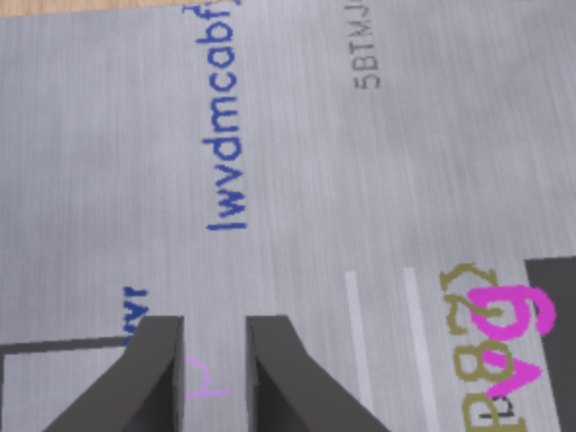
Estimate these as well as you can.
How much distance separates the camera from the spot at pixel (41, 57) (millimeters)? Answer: 290
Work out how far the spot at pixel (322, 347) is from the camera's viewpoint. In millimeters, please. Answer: 254
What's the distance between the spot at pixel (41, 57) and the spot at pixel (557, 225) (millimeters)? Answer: 199
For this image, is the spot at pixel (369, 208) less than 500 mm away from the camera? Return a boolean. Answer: true
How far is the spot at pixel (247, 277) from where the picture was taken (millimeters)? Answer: 261
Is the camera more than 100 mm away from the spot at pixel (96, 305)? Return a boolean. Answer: true
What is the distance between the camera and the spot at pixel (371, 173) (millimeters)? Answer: 278
